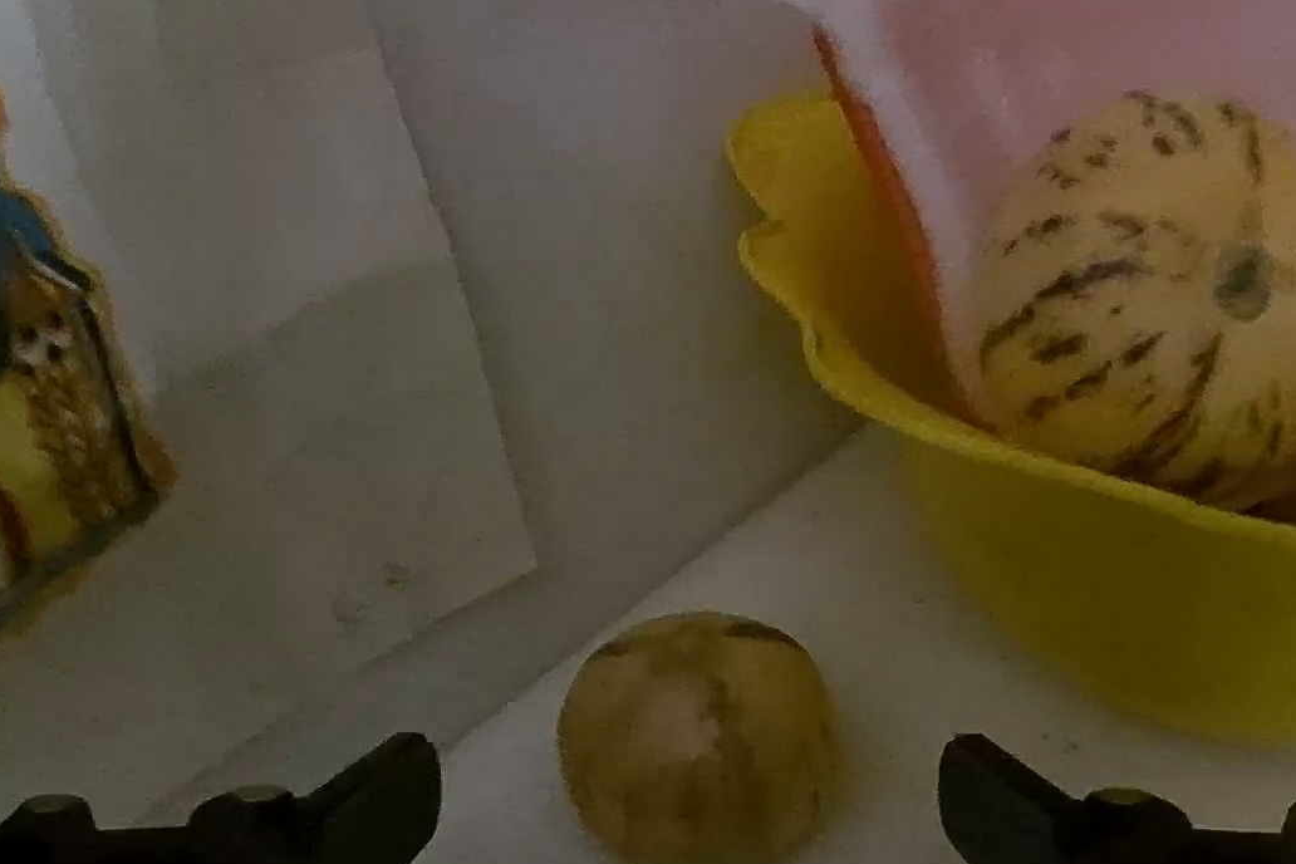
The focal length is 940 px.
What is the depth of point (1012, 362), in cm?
10.3
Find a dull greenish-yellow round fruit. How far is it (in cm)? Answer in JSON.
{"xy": [695, 725], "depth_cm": 14.7}
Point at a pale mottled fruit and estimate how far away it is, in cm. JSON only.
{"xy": [1177, 289], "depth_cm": 9.0}
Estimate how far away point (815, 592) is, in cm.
21.2
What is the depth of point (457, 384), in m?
0.167
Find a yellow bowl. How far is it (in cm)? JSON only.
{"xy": [1197, 618], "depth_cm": 11.0}
